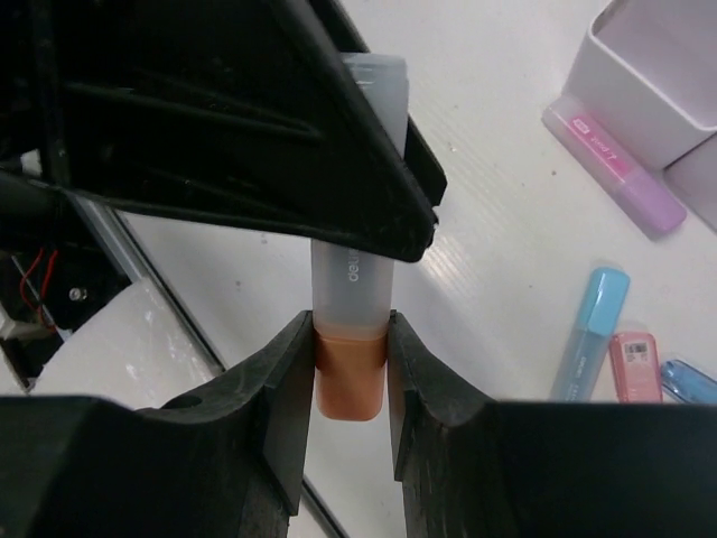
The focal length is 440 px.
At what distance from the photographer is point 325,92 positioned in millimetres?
89

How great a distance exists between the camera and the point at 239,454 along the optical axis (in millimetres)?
61

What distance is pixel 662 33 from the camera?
267 mm

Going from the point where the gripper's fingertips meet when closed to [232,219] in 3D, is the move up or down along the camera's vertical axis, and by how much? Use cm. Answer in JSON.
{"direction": "up", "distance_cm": 3.0}

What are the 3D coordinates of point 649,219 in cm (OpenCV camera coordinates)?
(18.6, -3.1, 28.9)

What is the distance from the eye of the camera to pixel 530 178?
31.7 centimetres

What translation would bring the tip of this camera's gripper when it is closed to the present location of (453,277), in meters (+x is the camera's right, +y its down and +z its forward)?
(0.067, -0.011, 0.169)

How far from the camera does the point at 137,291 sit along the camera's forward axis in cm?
35.2

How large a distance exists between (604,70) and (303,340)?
0.853ft

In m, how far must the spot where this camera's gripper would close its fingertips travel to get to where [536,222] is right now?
0.21

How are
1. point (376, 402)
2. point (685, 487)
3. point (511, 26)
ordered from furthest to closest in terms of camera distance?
point (511, 26), point (376, 402), point (685, 487)

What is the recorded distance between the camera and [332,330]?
13.1 centimetres

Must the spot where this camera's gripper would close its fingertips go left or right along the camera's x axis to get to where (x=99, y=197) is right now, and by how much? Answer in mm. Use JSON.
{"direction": "left", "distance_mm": 51}

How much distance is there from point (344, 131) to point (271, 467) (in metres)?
0.07

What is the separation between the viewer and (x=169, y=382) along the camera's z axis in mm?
339

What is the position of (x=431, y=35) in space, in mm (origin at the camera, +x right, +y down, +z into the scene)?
(50, -182, 344)

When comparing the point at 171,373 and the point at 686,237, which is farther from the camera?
the point at 171,373

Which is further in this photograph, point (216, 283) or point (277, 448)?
point (216, 283)

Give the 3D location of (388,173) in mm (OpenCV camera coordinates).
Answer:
(4, -21, 98)

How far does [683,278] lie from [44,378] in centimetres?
48.9

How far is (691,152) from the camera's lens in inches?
10.23

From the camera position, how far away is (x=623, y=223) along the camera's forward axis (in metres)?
0.30

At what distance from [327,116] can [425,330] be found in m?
0.24

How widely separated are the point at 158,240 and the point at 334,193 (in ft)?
1.02

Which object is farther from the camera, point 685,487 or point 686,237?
point 686,237

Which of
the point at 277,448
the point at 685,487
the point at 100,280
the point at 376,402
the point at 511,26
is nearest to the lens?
the point at 685,487

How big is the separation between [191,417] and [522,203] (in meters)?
0.30
